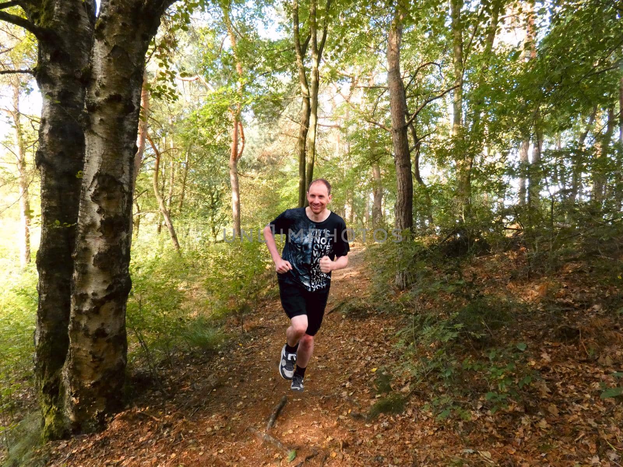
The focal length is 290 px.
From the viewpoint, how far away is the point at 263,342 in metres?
5.42

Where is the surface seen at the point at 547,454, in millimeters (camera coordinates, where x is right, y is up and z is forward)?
(1760, -1649, 2191)

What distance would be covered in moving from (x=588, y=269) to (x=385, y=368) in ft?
11.0

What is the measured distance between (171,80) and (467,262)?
201 inches

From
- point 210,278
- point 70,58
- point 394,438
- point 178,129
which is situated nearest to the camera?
point 394,438

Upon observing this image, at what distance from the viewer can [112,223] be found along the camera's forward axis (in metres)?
2.94

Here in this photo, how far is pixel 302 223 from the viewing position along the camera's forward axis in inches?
119

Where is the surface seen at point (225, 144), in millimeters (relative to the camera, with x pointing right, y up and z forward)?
(-3225, 3312, 10977)

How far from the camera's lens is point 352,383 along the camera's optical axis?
3.67 meters

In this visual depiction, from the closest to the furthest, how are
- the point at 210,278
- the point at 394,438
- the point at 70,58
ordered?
the point at 394,438 → the point at 70,58 → the point at 210,278

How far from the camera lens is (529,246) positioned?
4785 millimetres

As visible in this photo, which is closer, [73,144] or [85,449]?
[85,449]

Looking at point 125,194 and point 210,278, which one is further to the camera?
point 210,278

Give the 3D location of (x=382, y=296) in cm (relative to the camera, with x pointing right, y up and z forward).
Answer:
(147, -131, 611)

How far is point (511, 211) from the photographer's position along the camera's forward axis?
14.4 feet

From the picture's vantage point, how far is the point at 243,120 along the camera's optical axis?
44.0 ft

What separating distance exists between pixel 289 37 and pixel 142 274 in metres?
8.98

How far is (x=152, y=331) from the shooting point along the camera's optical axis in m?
4.06

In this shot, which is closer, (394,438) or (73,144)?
(394,438)

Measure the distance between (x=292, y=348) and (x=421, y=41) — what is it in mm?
10445

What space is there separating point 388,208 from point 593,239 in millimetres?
27463

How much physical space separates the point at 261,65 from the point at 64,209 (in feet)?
25.7

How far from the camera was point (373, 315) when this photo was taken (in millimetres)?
5715
